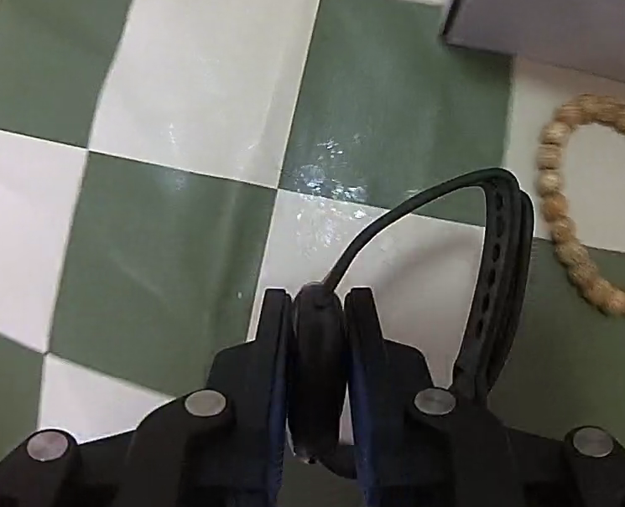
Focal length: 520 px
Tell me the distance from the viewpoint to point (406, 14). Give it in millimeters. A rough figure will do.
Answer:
170
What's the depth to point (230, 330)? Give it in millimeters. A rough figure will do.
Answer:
171
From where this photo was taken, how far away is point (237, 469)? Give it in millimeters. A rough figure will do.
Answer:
72
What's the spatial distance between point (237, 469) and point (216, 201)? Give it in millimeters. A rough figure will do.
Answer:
114
